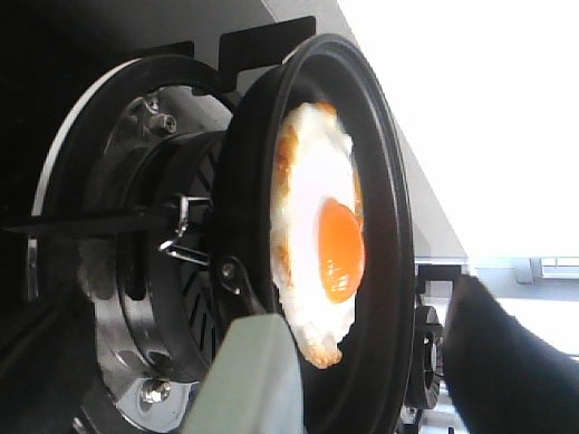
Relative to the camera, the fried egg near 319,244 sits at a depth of 8.9 in.
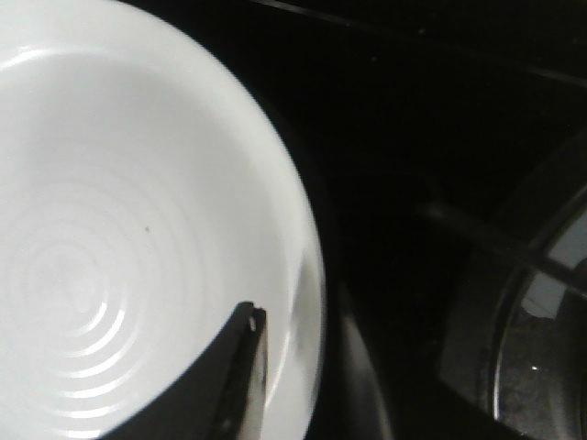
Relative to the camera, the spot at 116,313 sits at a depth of 6.0 in.
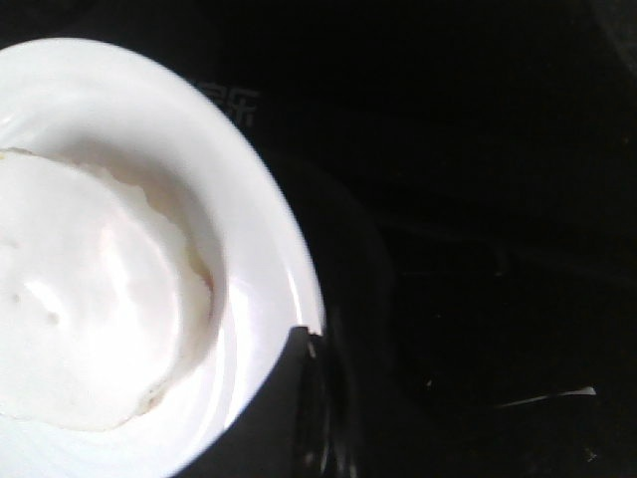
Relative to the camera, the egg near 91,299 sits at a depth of 5.8 in.
